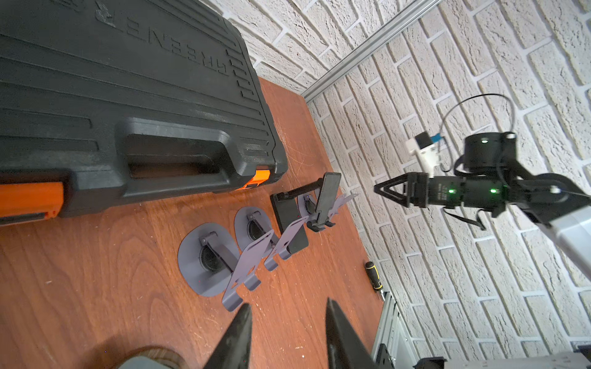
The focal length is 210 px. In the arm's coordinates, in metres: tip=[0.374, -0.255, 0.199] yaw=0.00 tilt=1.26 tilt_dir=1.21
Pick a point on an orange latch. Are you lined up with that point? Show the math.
Orange latch: at (261, 176)
Spot straight below the gripper: (145, 331)
Offset right in the picture ≈ 0.068 m
Offset up in the picture ≈ 0.184 m
Picture right, in the arm's axes = (cos(yaw), sin(yaw)) = (cos(0.00), sin(0.00)) = (1.000, 0.000)
Picture up, in the arm's axes = (-sin(yaw), cos(yaw)) = (0.000, 1.000)
Move = offset right × picture right + offset up × picture up = 0.068 × (1.000, 0.000) + 0.184 × (0.000, 1.000) = (0.068, 0.184) m
Target = tip + move = (0.374, -0.255) + (0.068, 0.184) = (0.442, -0.071) m
Length of the move = √(0.068² + 0.184²) = 0.196 m
Lined up (within 0.02 m)? 0.196 ≥ 0.02, so no
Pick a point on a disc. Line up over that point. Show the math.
Disc: at (206, 273)
Spot straight below the gripper: (145, 331)
Offset right in the picture ≈ 0.047 m
Offset up in the picture ≈ 0.060 m
Picture right, in the arm's axes = (cos(yaw), sin(yaw)) = (cos(0.00), sin(0.00)) = (1.000, 0.000)
Picture up, in the arm's axes = (-sin(yaw), cos(yaw)) = (0.000, 1.000)
Move = offset right × picture right + offset up × picture up = 0.047 × (1.000, 0.000) + 0.060 × (0.000, 1.000) = (0.047, 0.060) m
Target = tip + move = (0.374, -0.255) + (0.047, 0.060) = (0.421, -0.195) m
Length of the move = √(0.047² + 0.060²) = 0.076 m
Lined up to begin with (within 0.02 m)? 0.076 ≥ 0.02, so no
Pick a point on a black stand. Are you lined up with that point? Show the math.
Black stand: at (284, 203)
Spot straight below the gripper: (145, 331)
Offset right in the picture ≈ 0.177 m
Offset up in the picture ≈ 0.216 m
Picture right, in the arm's axes = (cos(yaw), sin(yaw)) = (cos(0.00), sin(0.00)) = (1.000, 0.000)
Picture up, in the arm's axes = (-sin(yaw), cos(yaw)) = (0.000, 1.000)
Move = offset right × picture right + offset up × picture up = 0.177 × (1.000, 0.000) + 0.216 × (0.000, 1.000) = (0.177, 0.216) m
Target = tip + move = (0.374, -0.255) + (0.177, 0.216) = (0.551, -0.039) m
Length of the move = √(0.177² + 0.216²) = 0.279 m
Lined up (within 0.02 m)? 0.279 ≥ 0.02, so no
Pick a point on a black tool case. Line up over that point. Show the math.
Black tool case: at (136, 117)
Spot straight below the gripper: (145, 331)
Offset right in the picture ≈ -0.088 m
Offset up in the picture ≈ 0.143 m
Picture right, in the arm's axes = (cos(yaw), sin(yaw)) = (cos(0.00), sin(0.00)) = (1.000, 0.000)
Picture up, in the arm's axes = (-sin(yaw), cos(yaw)) = (0.000, 1.000)
Move = offset right × picture right + offset up × picture up = -0.088 × (1.000, 0.000) + 0.143 × (0.000, 1.000) = (-0.088, 0.143) m
Target = tip + move = (0.374, -0.255) + (-0.088, 0.143) = (0.286, -0.112) m
Length of the move = √((-0.088)² + 0.143²) = 0.168 m
Lined up to begin with (within 0.02 m)? 0.168 ≥ 0.02, so no
